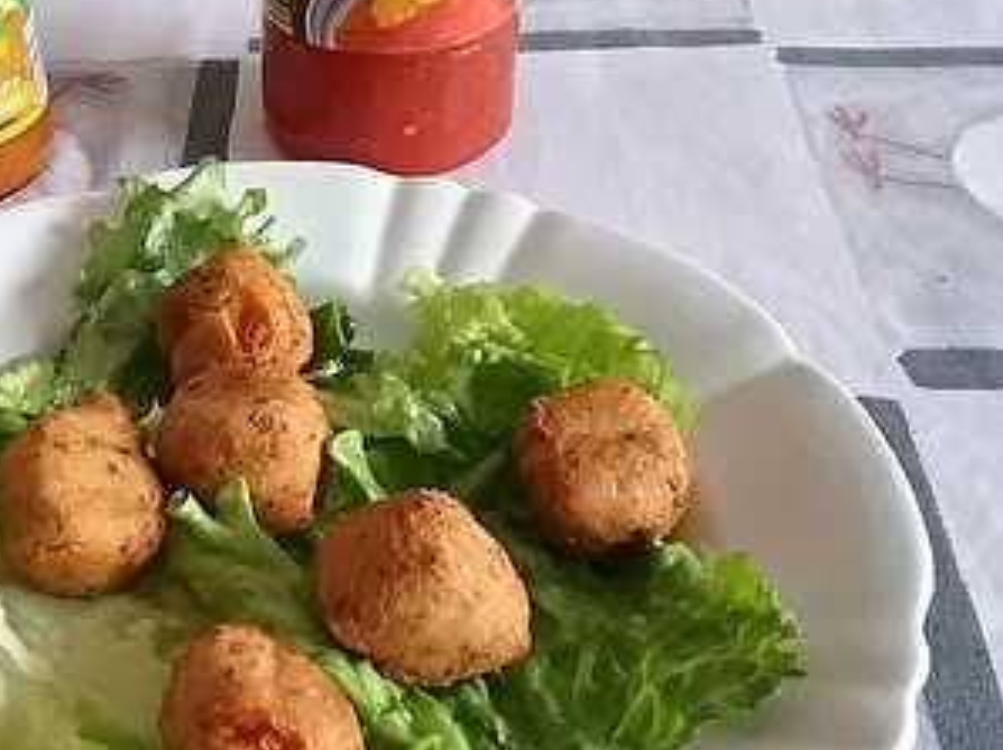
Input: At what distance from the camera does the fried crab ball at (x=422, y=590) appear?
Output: Approximately 22.1 in.
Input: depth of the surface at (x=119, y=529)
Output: Depth: 23.4 in.
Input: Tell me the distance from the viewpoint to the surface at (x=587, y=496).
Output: 23.2 in.
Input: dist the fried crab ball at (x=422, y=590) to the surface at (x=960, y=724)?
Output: Roughly 4.8 in in a straight line.
